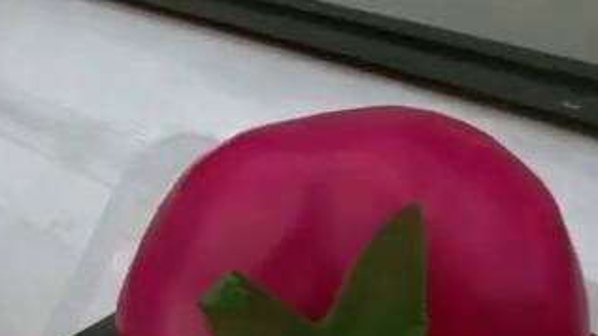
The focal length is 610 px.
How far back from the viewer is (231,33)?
318mm

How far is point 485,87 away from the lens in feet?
0.81

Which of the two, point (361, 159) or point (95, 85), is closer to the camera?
point (361, 159)

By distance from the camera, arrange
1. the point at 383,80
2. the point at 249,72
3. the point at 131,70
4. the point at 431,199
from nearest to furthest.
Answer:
the point at 431,199 < the point at 383,80 < the point at 249,72 < the point at 131,70

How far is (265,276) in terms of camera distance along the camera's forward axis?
68 mm

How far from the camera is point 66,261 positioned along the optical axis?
306 millimetres

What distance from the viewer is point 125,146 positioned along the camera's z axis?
31.8 centimetres

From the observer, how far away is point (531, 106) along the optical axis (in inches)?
9.38

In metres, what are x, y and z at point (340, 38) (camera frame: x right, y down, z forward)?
(0.018, -0.057, 0.280)

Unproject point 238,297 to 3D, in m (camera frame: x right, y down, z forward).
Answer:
(-0.006, 0.014, 0.064)

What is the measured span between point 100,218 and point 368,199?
26.3 centimetres

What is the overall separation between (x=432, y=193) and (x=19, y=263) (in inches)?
11.83

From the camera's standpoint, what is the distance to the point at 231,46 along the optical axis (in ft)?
1.04

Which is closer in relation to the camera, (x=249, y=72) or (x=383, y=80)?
(x=383, y=80)

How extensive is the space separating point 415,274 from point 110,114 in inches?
11.48

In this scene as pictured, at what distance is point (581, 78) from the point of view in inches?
9.01

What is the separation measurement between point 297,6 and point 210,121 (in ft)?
0.23

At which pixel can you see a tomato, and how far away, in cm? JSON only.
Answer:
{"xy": [351, 302], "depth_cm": 6.4}
